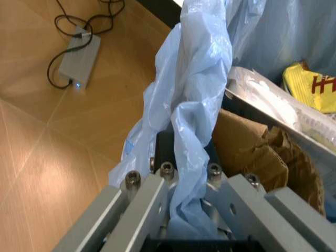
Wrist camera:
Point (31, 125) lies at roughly 783 mm from the camera.
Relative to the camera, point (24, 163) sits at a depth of 734 mm.
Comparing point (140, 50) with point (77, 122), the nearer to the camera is point (77, 122).
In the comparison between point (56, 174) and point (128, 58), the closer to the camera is point (56, 174).
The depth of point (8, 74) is 800 mm.
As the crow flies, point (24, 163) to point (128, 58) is 685 mm.
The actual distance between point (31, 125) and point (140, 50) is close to 696 mm.
